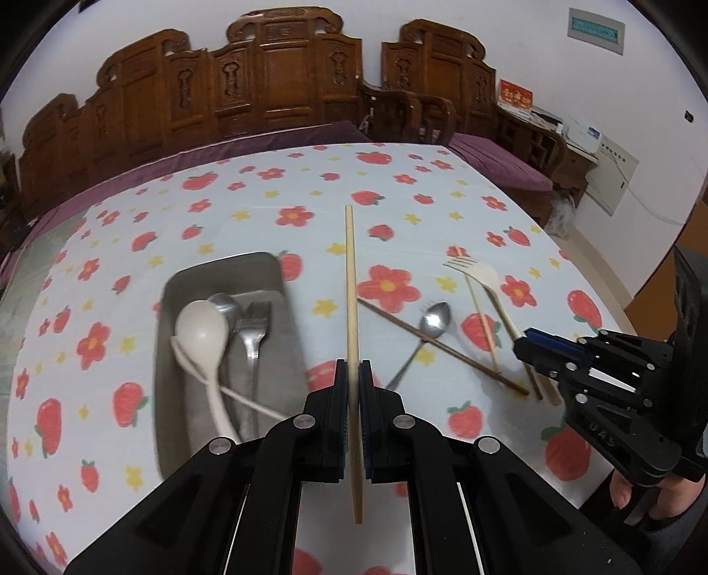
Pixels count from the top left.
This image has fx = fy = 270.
1. Tell me the distance between the camera and the pale chopstick at (351, 283). Answer in a sentence.
Its depth is about 16.0 centimetres.
2. Tell me the distance between the camera and the surface at (407, 185). Answer in a sentence.
Its depth is about 46.6 centimetres.
3. Tell me the distance between the camera and the surface at (536, 389). Answer in a sentence.
Its depth is about 22.7 centimetres.
4. Tell me the distance between the camera and the surface at (478, 423). Answer in a sentence.
Its depth is about 20.9 centimetres.
5. Tell me the distance between the camera and the surface at (567, 244). Answer in a sentence.
Its depth is about 132.9 centimetres.
6. Tell me the distance between the camera and the surface at (517, 159). Answer in a sentence.
Its depth is about 98.7 centimetres.
7. How much distance lies between the pale chopstick at (351, 283) and the surface at (536, 389), point to point? Answer in a sentence.
They're about 22.9 centimetres apart.
8. Report the depth value at the surface at (337, 258). Tell me briefly.
32.9 centimetres.
